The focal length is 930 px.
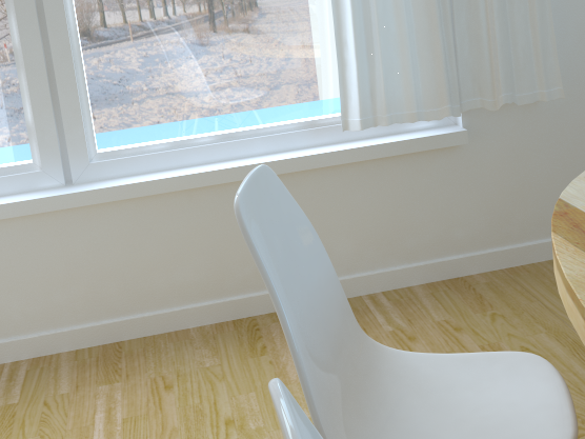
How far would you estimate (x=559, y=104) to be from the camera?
330 centimetres

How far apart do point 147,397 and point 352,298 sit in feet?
2.79

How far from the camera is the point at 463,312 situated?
3.12 meters

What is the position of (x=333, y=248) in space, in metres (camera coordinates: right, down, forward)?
(0.14, 0.10, 3.30)

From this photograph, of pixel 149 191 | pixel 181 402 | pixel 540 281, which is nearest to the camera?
pixel 181 402

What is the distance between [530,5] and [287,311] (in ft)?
6.53

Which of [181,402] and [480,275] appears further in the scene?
[480,275]

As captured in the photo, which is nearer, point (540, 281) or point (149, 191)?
point (149, 191)

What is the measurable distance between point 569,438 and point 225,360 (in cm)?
166

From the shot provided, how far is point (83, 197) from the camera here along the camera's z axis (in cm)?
304

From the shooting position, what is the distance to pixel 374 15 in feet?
9.83

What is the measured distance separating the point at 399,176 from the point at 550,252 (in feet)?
2.16

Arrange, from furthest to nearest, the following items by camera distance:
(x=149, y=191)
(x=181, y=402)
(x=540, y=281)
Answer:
(x=540, y=281), (x=149, y=191), (x=181, y=402)

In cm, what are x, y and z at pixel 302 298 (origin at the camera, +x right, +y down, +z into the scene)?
(2, 13, 164)

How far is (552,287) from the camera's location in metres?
3.21

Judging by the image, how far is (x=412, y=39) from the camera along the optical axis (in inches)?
119

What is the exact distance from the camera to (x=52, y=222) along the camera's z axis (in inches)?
122

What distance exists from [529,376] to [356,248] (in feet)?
5.41

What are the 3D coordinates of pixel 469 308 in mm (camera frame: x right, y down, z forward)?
(588, 293, 3133)

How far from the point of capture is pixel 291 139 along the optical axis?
3.22 meters

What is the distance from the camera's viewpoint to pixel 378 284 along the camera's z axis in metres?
3.36

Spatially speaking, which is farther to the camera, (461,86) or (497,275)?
(497,275)

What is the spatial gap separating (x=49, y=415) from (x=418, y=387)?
1445 mm
